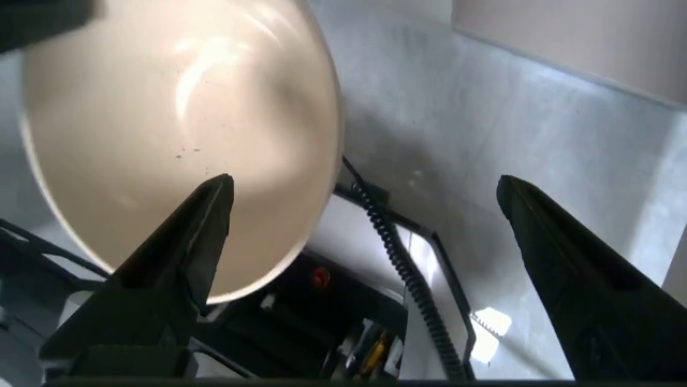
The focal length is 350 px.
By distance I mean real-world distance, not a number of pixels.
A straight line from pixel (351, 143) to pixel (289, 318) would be 373 millimetres long.
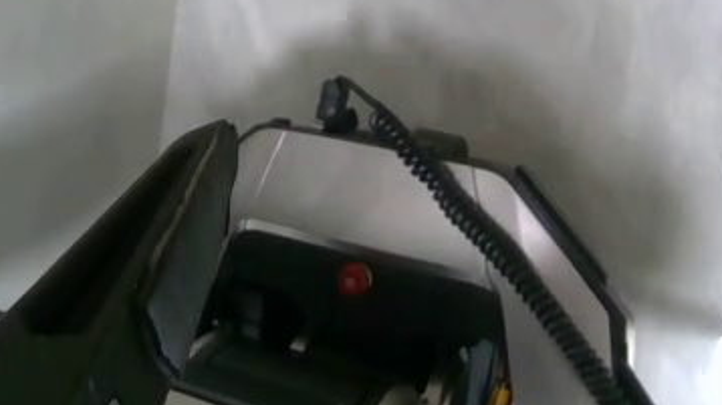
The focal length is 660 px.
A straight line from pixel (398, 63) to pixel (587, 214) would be 300 millimetres long.
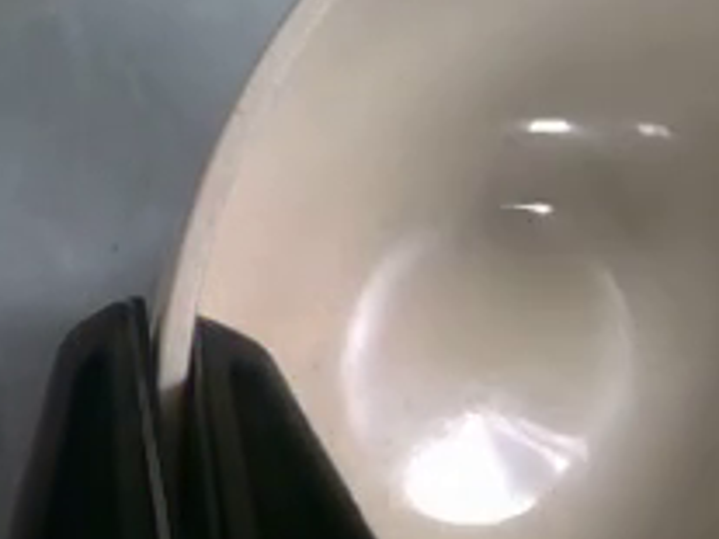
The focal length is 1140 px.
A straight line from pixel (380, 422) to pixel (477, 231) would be 31 millimetres long.
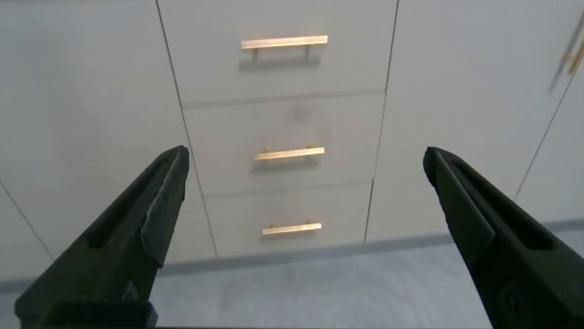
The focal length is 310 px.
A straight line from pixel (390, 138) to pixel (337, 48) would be 256 millimetres long.
